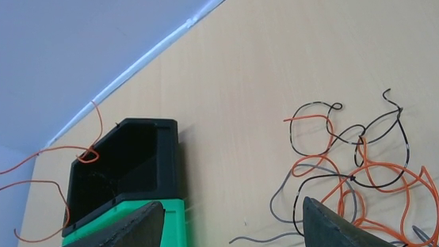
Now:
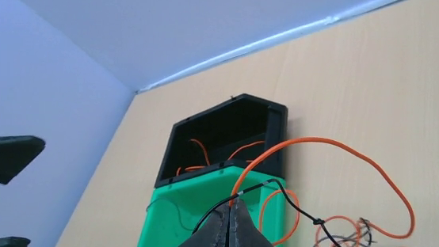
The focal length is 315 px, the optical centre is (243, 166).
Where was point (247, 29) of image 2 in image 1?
[120, 55]
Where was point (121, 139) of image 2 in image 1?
[35, 207]
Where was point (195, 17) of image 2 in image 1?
[62, 60]
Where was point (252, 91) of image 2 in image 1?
[142, 113]
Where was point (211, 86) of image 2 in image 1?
[105, 122]
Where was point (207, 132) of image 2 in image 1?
[107, 168]
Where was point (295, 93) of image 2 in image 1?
[180, 101]
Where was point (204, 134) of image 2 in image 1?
[106, 171]
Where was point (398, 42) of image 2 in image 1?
[250, 23]
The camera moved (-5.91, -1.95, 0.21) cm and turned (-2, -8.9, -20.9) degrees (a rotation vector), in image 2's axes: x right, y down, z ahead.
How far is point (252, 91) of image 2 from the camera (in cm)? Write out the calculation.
Same point in image 1: (142, 113)
Lens distortion: small
Corrected for the turn = (142, 113) rotated by (2, 8.9, 20.9) degrees = (219, 80)
Disparity in x = 219 - 252 = -33 px
Pixels from centre = 219 - 243 = -24 px
Depth = (focal length * move right - pixels from centre * move ahead) / disparity = (315 * (-5.91) - (-24) * 0.21) / (-33) = (-1861.65 - (-5.04)) / (-33) = -1856.61 / (-33) = 56.3 cm
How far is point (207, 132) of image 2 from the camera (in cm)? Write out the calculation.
Same point in image 1: (107, 168)
Lens distortion: small
Corrected for the turn = (107, 168) rotated by (2, 8.9, 20.9) degrees = (170, 120)
Disparity in x = 170 - 207 = -37 px
Pixels from centre = 170 - 243 = -73 px
Depth = (focal length * move right - pixels from centre * move ahead) / disparity = (315 * (-5.91) - (-73) * 0.21) / (-37) = (-1861.65 - (-15.33)) / (-37) = -1846.32 / (-37) = 49.9 cm
